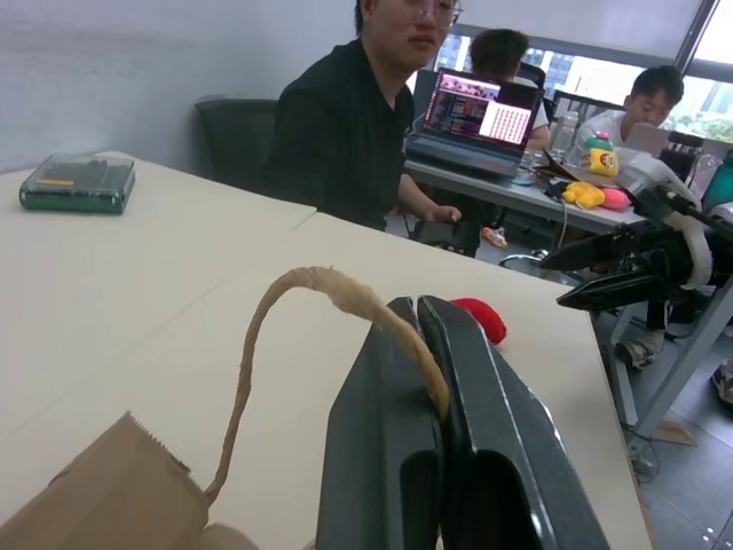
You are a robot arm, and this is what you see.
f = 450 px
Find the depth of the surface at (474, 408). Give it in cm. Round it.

about 6 cm

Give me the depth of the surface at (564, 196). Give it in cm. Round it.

about 123 cm

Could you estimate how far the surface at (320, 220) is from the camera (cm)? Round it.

about 82 cm

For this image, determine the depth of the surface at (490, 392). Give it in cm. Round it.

about 6 cm

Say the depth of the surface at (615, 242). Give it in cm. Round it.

about 40 cm

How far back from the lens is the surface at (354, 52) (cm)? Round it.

about 93 cm

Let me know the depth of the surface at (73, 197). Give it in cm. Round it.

about 67 cm

